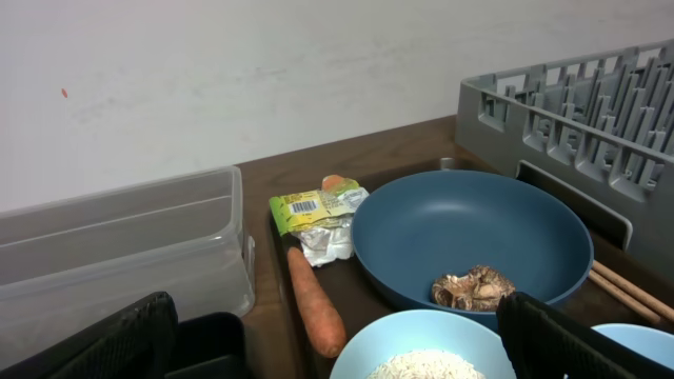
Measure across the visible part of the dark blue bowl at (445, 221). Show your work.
Actual span ≈ 19.4 cm
Edge pixels: (353, 220), (587, 272)
Apparent span = √((587 − 353)² + (272 − 220)²) = 240 px
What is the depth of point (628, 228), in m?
0.31
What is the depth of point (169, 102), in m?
0.54
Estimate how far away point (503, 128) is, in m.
0.46
